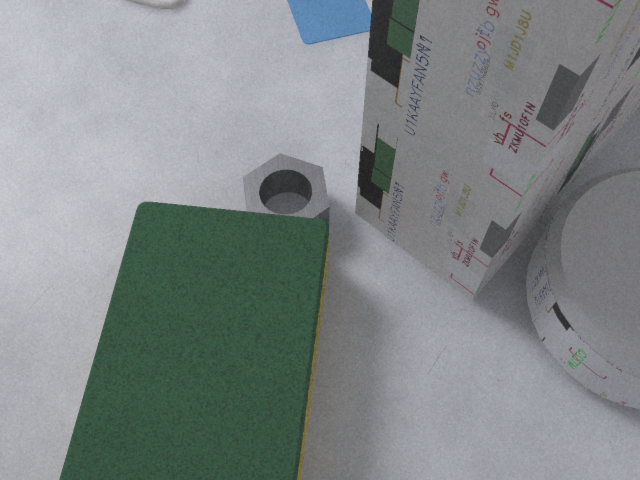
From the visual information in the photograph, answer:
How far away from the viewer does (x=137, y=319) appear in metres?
0.229

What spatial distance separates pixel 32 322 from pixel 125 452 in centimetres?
8.1

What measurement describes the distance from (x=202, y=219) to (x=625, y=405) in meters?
0.163

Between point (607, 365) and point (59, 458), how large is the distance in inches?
7.38

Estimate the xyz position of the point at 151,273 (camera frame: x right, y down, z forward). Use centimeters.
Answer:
(-5.8, 1.2, 23.7)

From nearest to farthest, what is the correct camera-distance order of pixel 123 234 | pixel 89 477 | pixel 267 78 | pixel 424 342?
pixel 89 477 → pixel 424 342 → pixel 123 234 → pixel 267 78

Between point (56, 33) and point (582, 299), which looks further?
point (56, 33)

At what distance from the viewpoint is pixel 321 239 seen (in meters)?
0.243

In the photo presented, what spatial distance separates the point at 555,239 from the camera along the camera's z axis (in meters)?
0.241

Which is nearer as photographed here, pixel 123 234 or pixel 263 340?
pixel 263 340

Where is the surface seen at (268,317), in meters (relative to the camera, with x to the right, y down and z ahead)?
(-0.017, 0.026, 0.229)

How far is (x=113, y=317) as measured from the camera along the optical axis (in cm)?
22.9

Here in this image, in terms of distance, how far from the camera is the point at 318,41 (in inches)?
12.93

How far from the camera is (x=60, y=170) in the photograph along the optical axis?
295mm

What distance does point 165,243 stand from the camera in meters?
0.242

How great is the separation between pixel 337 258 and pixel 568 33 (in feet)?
0.475

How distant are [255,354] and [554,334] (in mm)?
105

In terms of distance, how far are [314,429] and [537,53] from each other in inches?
5.83

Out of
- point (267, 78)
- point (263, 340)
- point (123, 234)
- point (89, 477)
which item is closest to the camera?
point (89, 477)

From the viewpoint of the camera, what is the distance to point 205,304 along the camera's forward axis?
0.231 metres

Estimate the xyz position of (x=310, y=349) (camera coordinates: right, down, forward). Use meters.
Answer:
(-0.003, 0.036, 0.224)

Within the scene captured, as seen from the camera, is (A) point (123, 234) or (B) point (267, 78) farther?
(B) point (267, 78)

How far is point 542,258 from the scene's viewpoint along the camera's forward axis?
0.244 m
